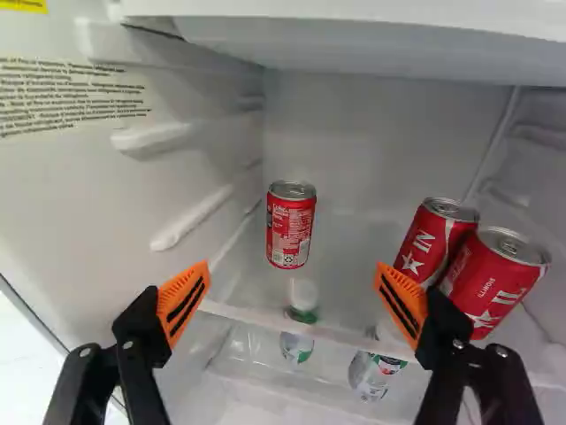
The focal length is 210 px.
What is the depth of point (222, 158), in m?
0.268
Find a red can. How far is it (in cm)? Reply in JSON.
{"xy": [291, 226], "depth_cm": 23.8}
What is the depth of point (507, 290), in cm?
17.1
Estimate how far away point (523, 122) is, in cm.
28.1
